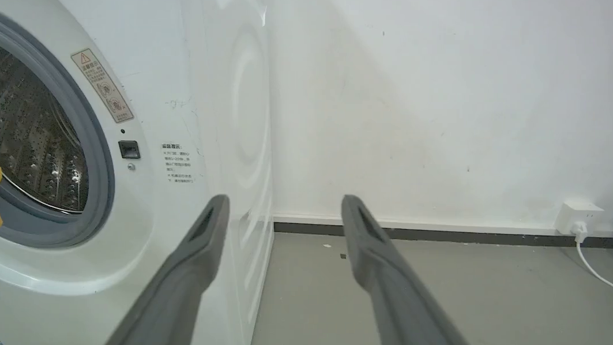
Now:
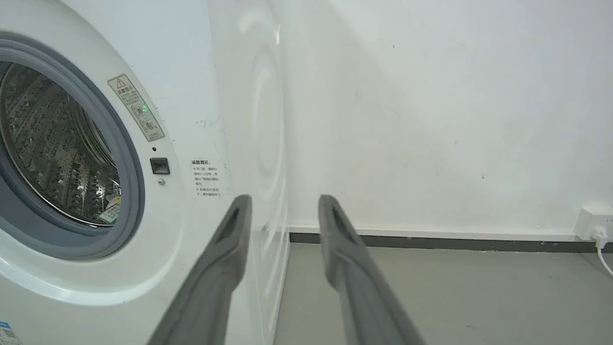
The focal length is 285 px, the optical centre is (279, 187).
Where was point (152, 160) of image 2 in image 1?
[121, 143]
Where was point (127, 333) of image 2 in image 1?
[100, 323]
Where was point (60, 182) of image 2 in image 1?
[33, 166]
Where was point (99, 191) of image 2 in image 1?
[75, 176]
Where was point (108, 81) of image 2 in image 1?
[72, 56]
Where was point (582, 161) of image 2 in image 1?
[565, 157]
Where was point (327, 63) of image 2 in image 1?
[315, 49]
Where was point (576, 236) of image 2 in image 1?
[557, 230]
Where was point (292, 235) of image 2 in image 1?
[276, 224]
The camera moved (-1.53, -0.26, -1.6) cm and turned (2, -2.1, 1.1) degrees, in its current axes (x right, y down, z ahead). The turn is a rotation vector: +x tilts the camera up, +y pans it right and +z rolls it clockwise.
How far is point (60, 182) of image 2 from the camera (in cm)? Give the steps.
In image 1: (33, 166)
Lens distortion: small
Corrected for the turn = (33, 166) rotated by (-2, 2.1, -1.1) degrees = (51, 181)
Parallax in x = 51 − 60 = -9 px, too small to triangulate
Estimated depth ≈ 65.5 cm
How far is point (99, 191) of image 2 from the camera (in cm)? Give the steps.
In image 1: (75, 176)
Lens distortion: small
Corrected for the turn = (75, 176) rotated by (-2, 2.1, -1.1) degrees = (90, 190)
Parallax in x = 90 − 99 = -9 px, too small to triangulate
Estimated depth ≈ 69.6 cm
